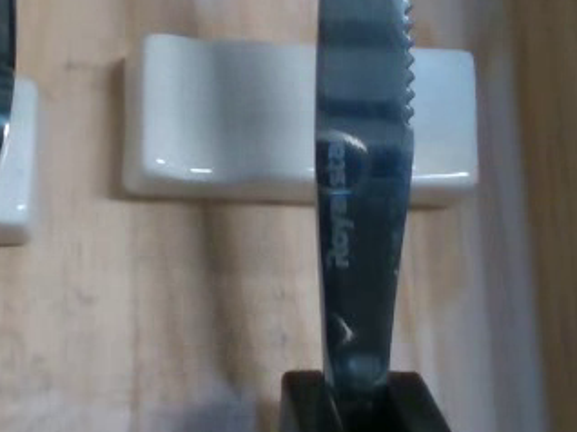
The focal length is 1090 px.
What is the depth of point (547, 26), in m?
0.248
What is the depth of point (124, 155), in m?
0.234
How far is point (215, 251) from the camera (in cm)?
23.9
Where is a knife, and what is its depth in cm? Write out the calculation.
Location: (365, 46)
Edge pixels: (316, 111), (410, 111)
Size in pixels = 410 - 316 = 94 px
Real size: about 1.4 cm
Distance from the camera = focal length * real size / size in pixels = 1090 * 1.4 / 94 = 16.2 cm
